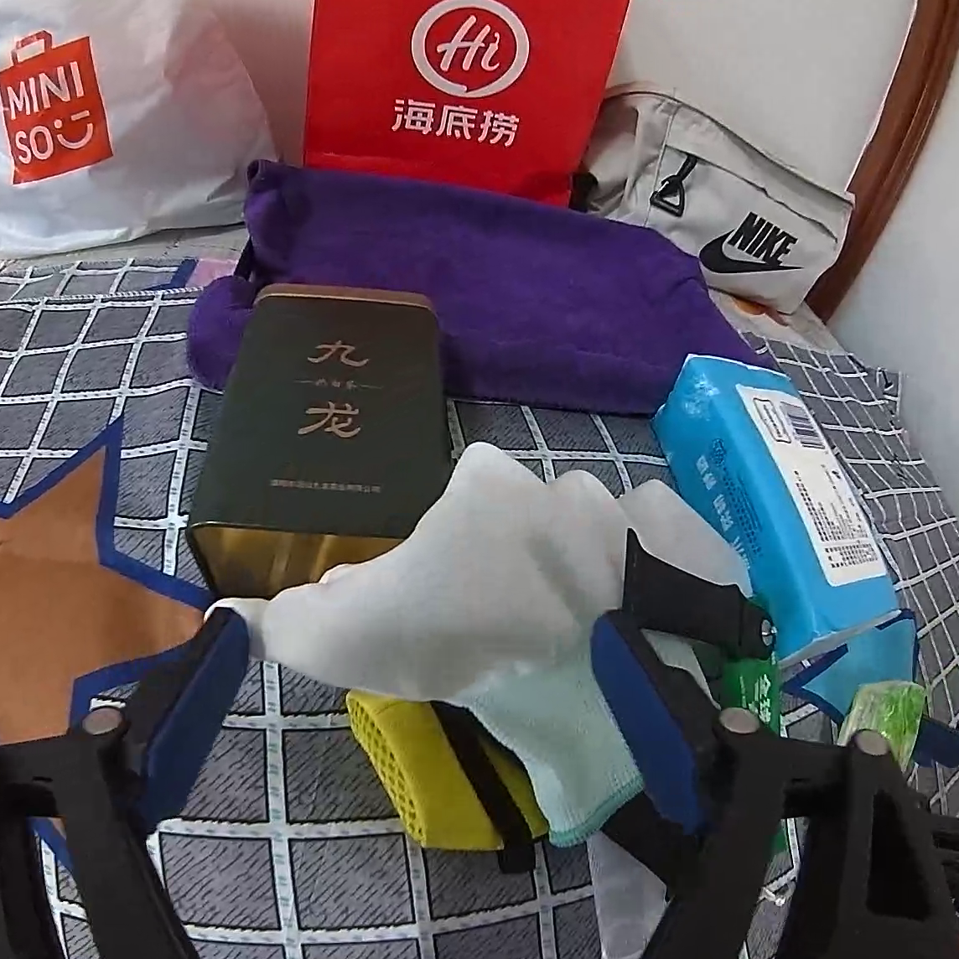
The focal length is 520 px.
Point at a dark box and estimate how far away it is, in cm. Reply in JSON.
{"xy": [328, 458], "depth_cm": 15.0}
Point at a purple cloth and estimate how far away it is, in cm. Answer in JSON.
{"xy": [556, 306], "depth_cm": 33.1}
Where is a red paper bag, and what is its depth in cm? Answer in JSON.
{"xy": [426, 41], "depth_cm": 26.7}
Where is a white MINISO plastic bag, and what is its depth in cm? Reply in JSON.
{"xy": [114, 117], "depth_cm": 21.1}
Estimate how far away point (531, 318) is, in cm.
31.6
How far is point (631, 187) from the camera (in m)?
0.38
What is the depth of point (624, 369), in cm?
25.5
